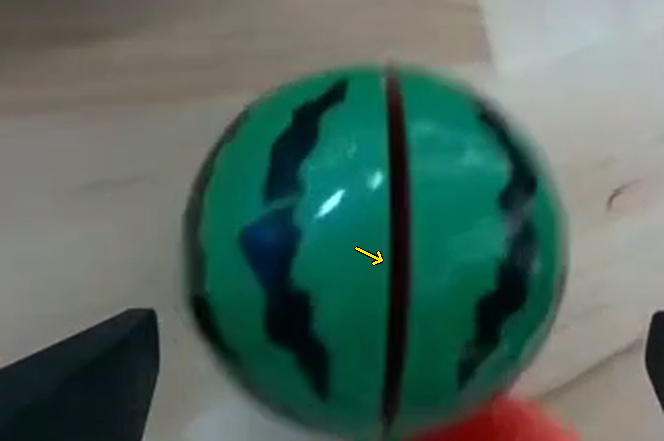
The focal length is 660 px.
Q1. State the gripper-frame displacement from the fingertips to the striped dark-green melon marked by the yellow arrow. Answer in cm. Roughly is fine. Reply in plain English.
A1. To get to the striped dark-green melon marked by the yellow arrow: 1 centimeter to the left, 2 centimeters up and 2 centimeters back.

